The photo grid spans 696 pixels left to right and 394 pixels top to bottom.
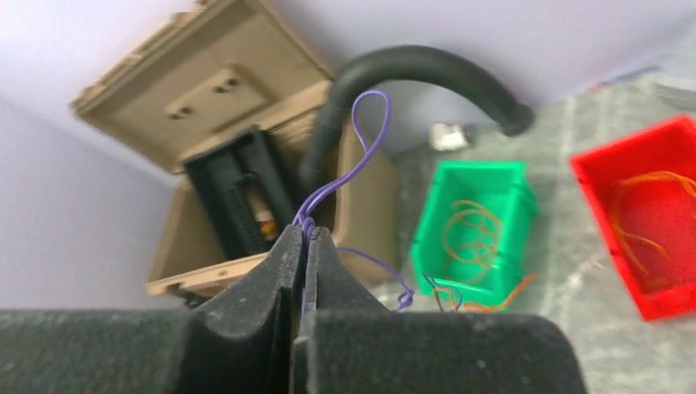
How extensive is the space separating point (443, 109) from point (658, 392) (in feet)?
1.454

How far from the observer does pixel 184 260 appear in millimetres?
836

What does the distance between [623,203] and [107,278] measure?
872 mm

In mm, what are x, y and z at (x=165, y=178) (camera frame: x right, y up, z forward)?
(-419, 42, 981)

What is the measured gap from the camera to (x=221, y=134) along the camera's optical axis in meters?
0.798

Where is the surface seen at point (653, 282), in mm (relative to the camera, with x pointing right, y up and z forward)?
(323, -91, 483)

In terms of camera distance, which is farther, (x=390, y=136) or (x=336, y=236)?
(x=390, y=136)

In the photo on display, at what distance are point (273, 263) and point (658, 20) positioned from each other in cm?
63.7

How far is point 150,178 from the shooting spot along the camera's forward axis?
0.973m

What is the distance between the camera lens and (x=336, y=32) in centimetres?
59.4

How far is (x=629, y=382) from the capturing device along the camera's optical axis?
18.18 inches

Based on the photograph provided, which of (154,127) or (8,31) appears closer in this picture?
(8,31)

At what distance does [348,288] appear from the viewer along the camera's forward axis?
8.9cm

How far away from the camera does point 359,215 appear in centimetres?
60.5

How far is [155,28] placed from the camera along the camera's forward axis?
0.604 meters

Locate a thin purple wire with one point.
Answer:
(344, 180)

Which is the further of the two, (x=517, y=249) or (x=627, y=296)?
(x=517, y=249)

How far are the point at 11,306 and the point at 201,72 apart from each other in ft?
1.660
